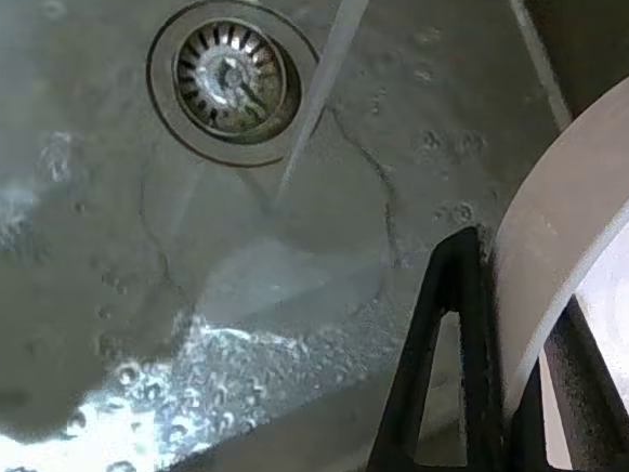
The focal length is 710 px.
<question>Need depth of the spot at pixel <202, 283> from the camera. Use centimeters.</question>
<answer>about 46.5 cm</answer>
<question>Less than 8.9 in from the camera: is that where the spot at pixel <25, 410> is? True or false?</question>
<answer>false</answer>
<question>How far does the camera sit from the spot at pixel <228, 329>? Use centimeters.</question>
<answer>about 46.2 cm</answer>
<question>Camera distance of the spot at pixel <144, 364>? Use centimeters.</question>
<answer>about 44.7 cm</answer>
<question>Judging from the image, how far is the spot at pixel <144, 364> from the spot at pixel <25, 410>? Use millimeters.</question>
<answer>about 69 mm</answer>
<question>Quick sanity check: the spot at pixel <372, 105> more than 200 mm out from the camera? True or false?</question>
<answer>true</answer>
